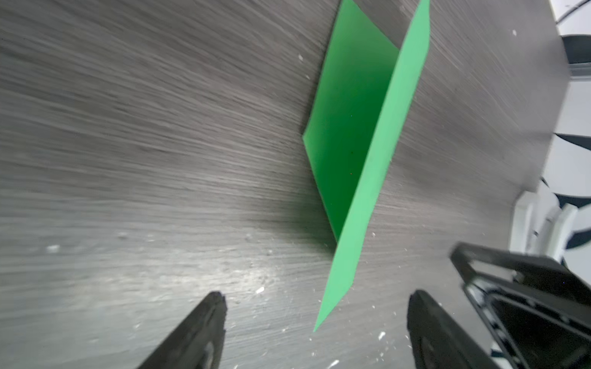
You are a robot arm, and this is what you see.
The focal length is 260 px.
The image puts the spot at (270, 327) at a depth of 20.8 cm.
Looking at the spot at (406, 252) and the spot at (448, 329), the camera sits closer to the spot at (448, 329).
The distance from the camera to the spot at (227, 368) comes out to 19.5 cm.
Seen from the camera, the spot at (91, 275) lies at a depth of 13.5 cm.
